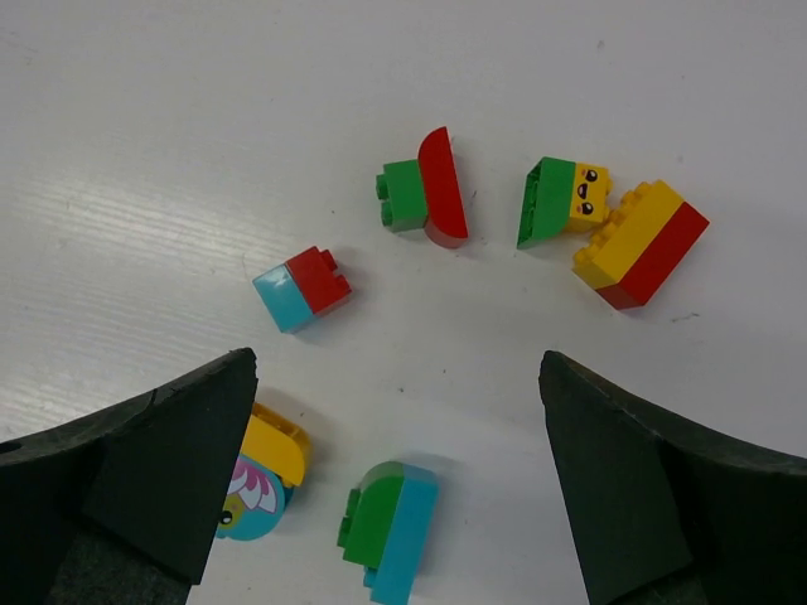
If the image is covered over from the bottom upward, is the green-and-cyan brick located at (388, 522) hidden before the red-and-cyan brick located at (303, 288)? yes
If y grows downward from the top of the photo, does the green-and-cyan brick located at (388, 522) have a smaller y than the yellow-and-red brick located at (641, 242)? no
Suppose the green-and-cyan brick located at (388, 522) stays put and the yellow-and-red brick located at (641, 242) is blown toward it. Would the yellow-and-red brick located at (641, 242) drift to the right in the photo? no
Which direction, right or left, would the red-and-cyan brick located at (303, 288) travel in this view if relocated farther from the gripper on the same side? left
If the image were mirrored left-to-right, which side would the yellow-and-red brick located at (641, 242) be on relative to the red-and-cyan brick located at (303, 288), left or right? left
